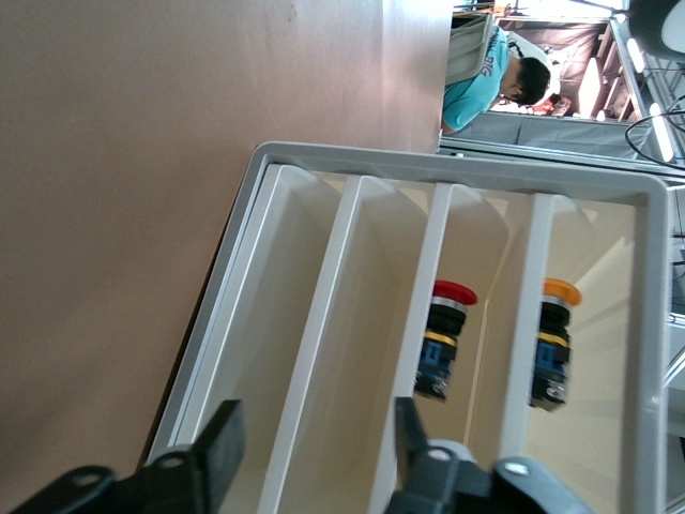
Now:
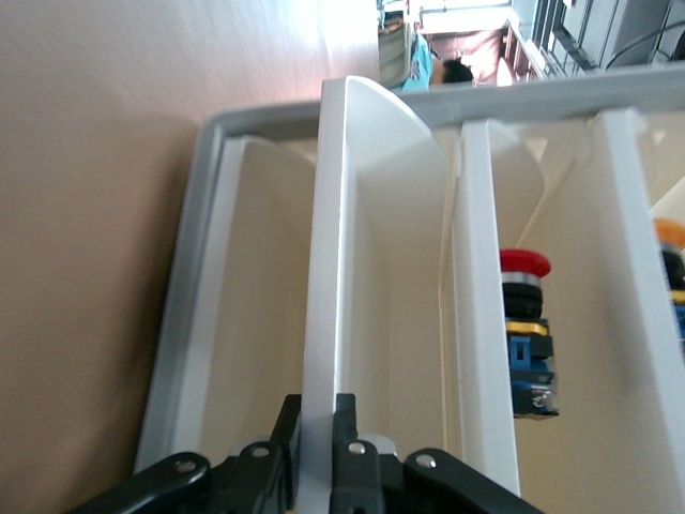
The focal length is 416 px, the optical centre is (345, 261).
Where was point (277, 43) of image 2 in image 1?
[330, 72]
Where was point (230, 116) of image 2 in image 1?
[275, 149]
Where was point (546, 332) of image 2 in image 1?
[454, 344]
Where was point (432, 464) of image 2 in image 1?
on the gripper
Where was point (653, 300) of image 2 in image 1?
[524, 336]
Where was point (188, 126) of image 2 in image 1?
[244, 153]
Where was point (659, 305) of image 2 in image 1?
[527, 340]
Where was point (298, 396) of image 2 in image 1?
on the gripper
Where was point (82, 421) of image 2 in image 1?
[151, 340]
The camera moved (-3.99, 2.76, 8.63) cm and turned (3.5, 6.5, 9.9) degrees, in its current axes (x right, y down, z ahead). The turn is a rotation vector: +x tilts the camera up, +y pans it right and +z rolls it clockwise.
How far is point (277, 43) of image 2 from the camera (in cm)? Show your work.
Same point in image 1: (330, 72)
Lens distortion: small
Without the rotation = (330, 72) rotated by (-3.5, -6.5, -9.9) degrees = (254, 109)
Parallax in y = 109 - 43 = 66 px
Pixels from centre = 109 - 261 = -152 px
Depth = (focal length * move down - pixels from centre * move ahead) / parallax = (416 * 2.76 - (-152) * 8.63) / 66 = (1148.16 - (-1311.76)) / 66 = 2459.92 / 66 = 37.3 cm
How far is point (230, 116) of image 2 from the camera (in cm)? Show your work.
Same point in image 1: (275, 149)
Lens distortion: small
Without the rotation = (275, 149) rotated by (-3.5, -6.5, -9.9) degrees = (210, 191)
Parallax in y = 191 - 116 = 75 px
Pixels from centre = 191 - 261 = -70 px
Depth = (focal length * move down - pixels from centre * move ahead) / parallax = (416 * 2.76 - (-70) * 8.63) / 75 = (1148.16 - (-604.1)) / 75 = 1752.26 / 75 = 23.4 cm
